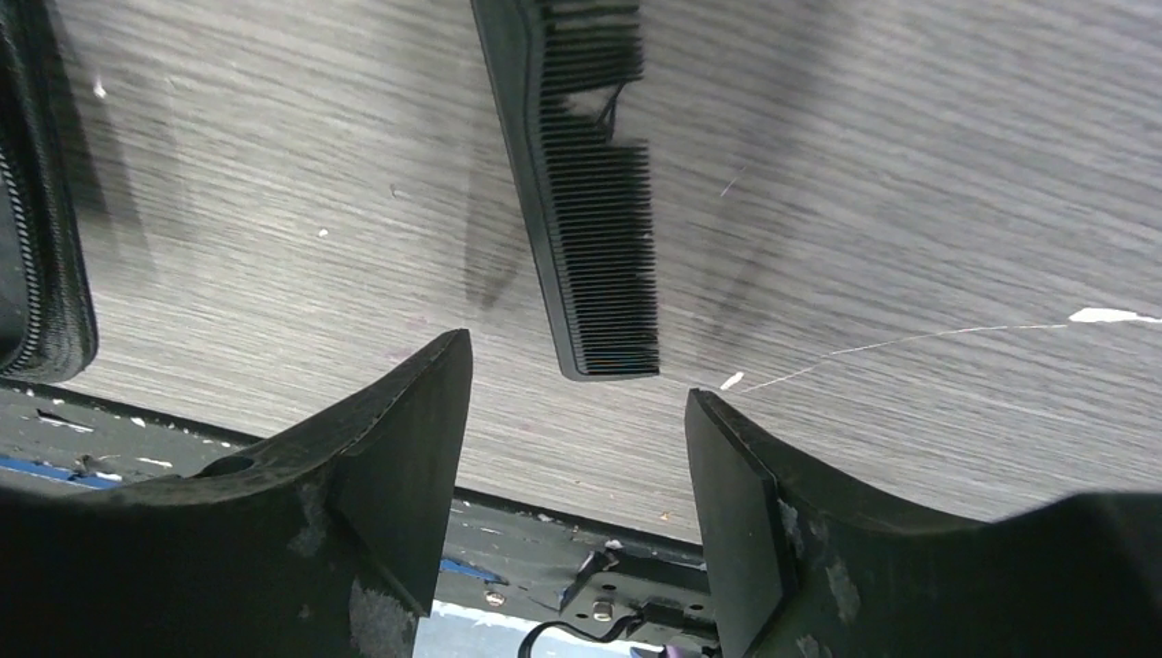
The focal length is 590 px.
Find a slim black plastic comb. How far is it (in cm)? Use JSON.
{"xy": [562, 44], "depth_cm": 10.4}
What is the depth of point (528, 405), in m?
0.181
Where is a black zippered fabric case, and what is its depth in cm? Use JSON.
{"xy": [45, 302], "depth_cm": 12.9}
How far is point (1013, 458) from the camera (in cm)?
17.4
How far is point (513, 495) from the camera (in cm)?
22.3
